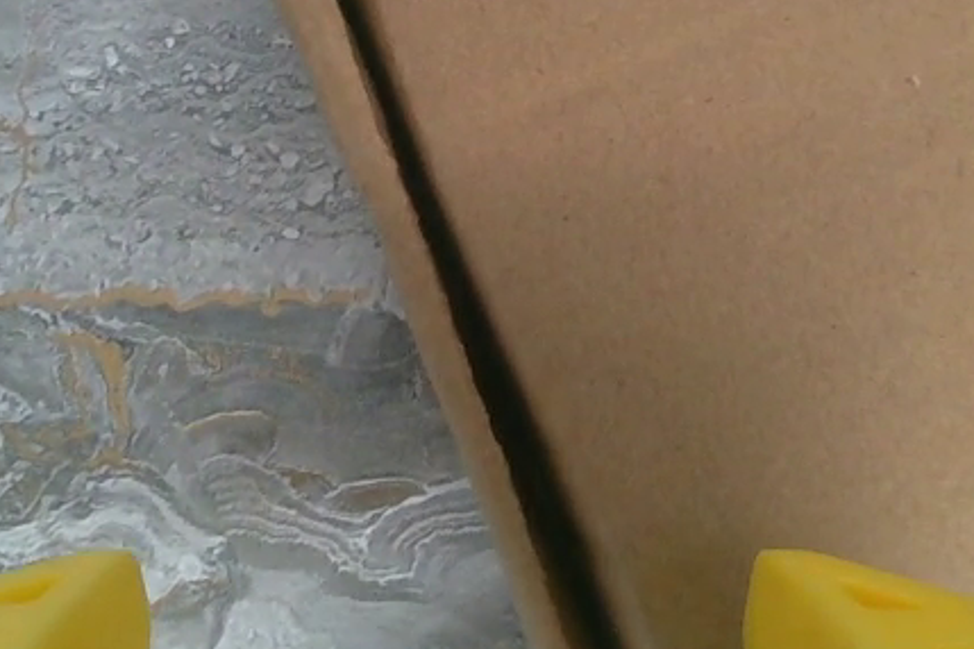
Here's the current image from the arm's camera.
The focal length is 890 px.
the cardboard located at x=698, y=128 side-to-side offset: right by 34 mm
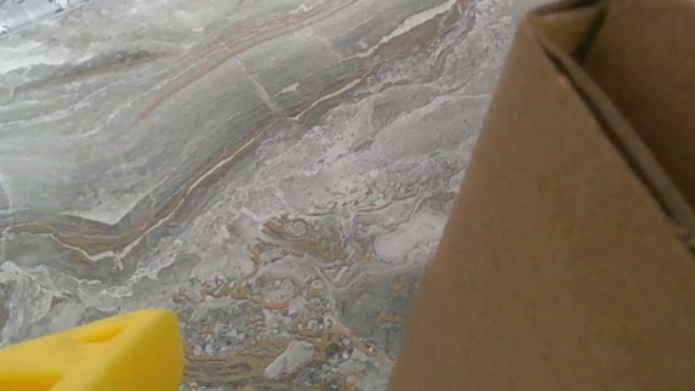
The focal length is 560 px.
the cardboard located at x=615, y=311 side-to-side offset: right by 25 mm
